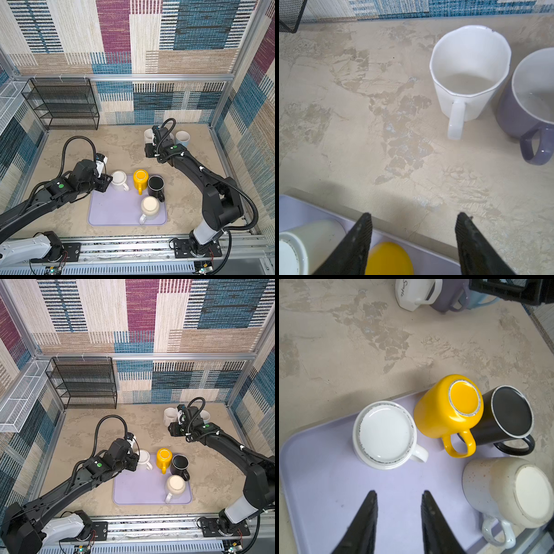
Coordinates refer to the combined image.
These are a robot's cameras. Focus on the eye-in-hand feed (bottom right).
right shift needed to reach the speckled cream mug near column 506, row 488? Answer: Yes.
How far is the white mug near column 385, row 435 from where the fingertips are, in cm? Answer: 10.1 cm.
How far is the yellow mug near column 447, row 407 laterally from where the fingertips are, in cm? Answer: 6.4 cm right.
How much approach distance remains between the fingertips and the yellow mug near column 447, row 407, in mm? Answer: 125 mm.
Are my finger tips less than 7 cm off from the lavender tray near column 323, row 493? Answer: No.
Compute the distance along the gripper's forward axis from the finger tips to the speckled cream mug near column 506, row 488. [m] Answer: 0.078 m.
